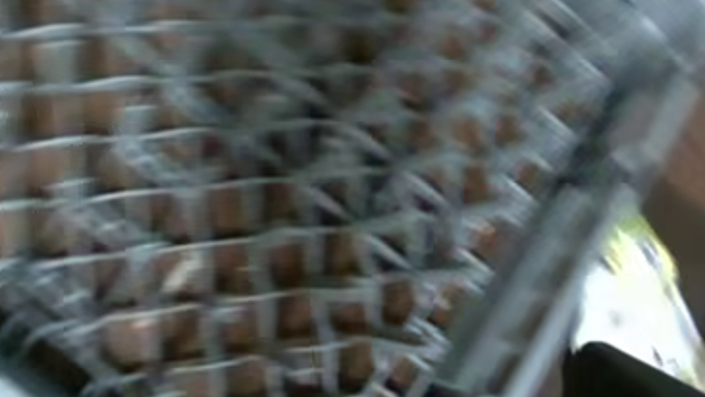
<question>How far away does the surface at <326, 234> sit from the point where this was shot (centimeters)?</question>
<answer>about 44.3 cm</answer>
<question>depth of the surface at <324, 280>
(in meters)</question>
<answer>about 0.437 m</answer>
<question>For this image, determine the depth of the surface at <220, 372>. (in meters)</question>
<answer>about 0.402 m</answer>
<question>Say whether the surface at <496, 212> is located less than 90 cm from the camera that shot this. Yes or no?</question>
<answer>yes</answer>
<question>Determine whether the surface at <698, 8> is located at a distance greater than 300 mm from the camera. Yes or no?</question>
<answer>yes</answer>
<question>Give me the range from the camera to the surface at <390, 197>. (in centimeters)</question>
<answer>about 46.2 cm</answer>
